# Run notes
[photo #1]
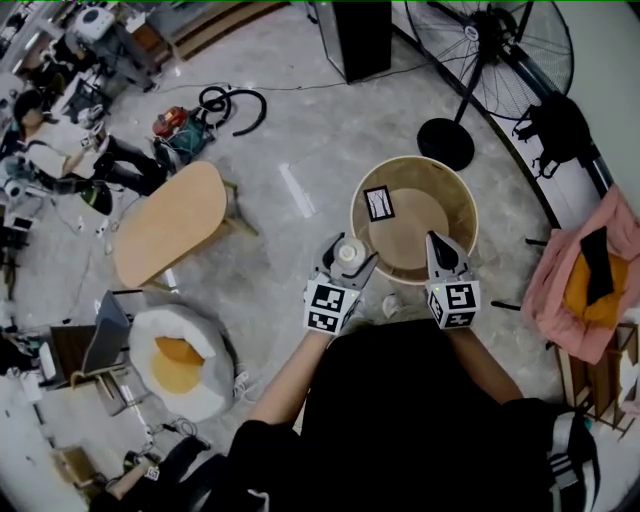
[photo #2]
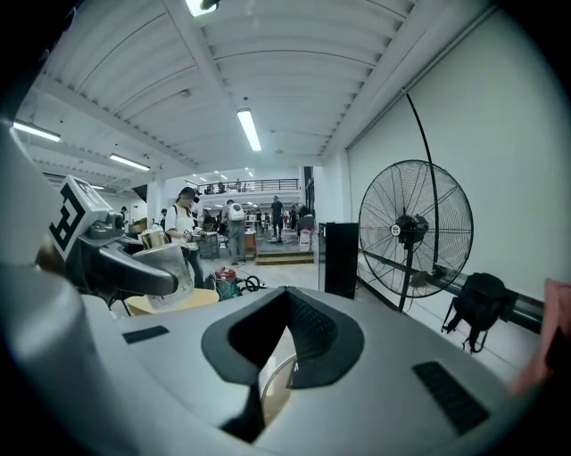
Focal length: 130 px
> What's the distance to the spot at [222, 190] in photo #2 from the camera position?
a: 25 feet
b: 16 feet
b: 16 feet
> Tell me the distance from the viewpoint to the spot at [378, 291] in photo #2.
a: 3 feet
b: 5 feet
b: 5 feet
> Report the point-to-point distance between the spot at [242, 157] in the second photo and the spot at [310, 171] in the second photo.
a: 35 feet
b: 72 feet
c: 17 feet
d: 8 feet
d: 8 feet
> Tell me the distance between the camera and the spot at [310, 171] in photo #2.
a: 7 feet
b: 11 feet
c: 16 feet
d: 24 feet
c: 16 feet
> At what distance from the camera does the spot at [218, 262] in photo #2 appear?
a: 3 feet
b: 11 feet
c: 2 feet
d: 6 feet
b: 11 feet
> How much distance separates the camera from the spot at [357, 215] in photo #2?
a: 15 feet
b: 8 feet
b: 8 feet
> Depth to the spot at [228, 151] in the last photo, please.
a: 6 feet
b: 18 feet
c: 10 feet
c: 10 feet
